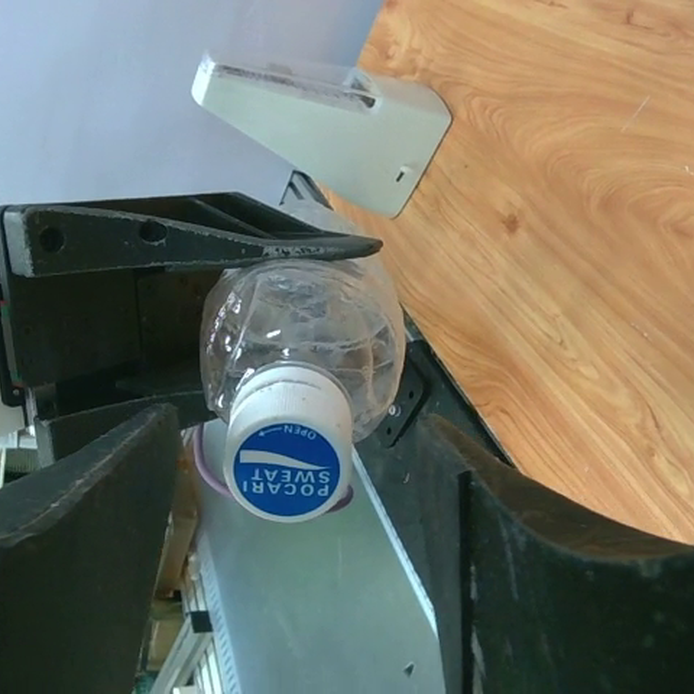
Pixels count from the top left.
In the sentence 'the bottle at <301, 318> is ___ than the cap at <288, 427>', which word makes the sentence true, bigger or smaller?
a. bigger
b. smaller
a.
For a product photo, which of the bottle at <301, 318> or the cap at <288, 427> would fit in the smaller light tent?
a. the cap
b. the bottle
a.
